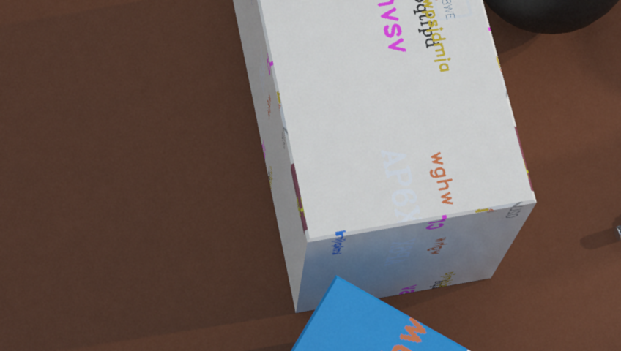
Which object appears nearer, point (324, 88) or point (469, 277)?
point (324, 88)

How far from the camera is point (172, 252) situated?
1.513 feet

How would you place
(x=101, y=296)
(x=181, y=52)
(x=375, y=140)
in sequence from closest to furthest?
1. (x=375, y=140)
2. (x=101, y=296)
3. (x=181, y=52)

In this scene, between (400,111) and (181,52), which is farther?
(181,52)

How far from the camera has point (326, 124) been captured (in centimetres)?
39.8

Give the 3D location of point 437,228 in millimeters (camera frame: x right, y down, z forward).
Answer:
(36, 15, 398)

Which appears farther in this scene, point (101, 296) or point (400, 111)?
point (101, 296)

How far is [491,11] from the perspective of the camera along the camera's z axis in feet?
1.634

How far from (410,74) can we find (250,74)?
0.274 feet

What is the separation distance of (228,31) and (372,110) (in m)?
0.106

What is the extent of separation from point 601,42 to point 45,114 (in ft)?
0.633

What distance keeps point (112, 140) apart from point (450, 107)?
12.8 cm

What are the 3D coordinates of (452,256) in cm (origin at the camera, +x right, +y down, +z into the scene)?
(4.3, 2.4, 42.9)

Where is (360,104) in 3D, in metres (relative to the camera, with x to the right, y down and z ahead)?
(0.014, -0.020, 0.400)

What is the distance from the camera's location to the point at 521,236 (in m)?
0.469

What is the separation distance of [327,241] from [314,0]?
0.072m

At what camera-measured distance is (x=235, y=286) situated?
0.458m

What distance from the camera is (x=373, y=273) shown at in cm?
42.9

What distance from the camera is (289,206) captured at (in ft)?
1.370

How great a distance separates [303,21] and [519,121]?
0.108 m

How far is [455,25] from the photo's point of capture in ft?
1.347

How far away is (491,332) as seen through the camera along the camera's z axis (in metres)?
0.457

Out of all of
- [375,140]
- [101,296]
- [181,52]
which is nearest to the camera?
[375,140]
